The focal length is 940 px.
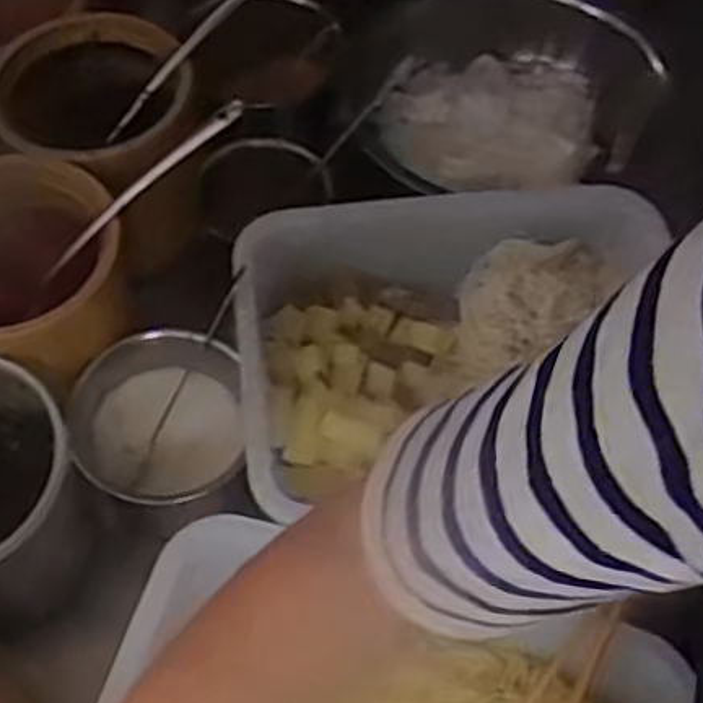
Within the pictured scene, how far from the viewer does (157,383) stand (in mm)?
714

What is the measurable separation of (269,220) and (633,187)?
30.0cm

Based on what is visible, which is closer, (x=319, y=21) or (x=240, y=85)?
(x=319, y=21)

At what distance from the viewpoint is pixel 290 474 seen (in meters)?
0.684

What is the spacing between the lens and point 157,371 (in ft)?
2.327

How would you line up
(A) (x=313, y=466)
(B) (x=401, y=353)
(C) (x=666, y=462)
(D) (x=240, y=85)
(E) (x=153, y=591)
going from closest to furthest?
(C) (x=666, y=462) → (E) (x=153, y=591) → (A) (x=313, y=466) → (B) (x=401, y=353) → (D) (x=240, y=85)

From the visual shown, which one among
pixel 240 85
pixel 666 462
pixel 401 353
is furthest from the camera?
pixel 240 85

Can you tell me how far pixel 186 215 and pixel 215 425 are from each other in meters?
0.179

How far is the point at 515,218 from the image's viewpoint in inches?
30.48

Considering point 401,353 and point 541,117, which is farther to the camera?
point 541,117

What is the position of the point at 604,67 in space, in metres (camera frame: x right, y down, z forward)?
(0.245, -0.275, 0.918)

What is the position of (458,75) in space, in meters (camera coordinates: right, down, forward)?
(0.110, -0.286, 0.976)

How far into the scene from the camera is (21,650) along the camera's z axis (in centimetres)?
68.8

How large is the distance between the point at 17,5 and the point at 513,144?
0.517m

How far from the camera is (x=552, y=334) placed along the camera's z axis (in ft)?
2.505

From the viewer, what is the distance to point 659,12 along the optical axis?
973mm

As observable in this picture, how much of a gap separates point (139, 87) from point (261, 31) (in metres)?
0.203

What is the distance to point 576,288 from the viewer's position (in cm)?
77.7

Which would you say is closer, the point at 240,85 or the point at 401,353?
the point at 401,353

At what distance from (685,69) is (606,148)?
0.449ft

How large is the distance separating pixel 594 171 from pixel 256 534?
523 mm

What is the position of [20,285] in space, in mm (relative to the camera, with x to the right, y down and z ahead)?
(-257, -51, 717)

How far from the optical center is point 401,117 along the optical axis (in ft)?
2.997
